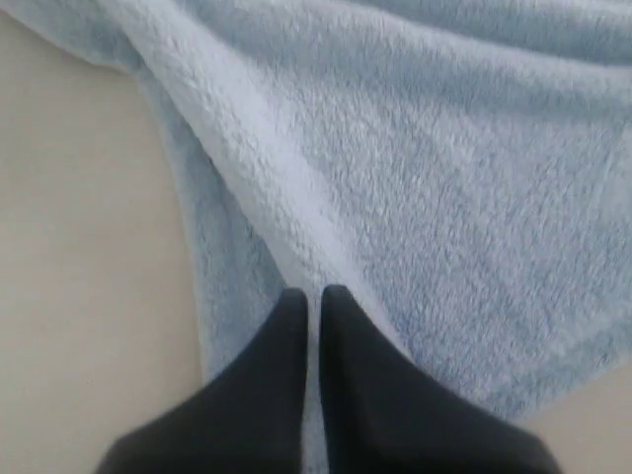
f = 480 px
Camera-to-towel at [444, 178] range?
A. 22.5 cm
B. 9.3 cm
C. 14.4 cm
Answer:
A.
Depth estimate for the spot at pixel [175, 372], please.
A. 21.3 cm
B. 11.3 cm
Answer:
A.
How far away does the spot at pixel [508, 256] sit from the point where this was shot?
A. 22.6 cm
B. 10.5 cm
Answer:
A.
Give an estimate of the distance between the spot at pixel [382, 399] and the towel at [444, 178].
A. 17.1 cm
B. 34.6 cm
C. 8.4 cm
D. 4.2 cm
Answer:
A.
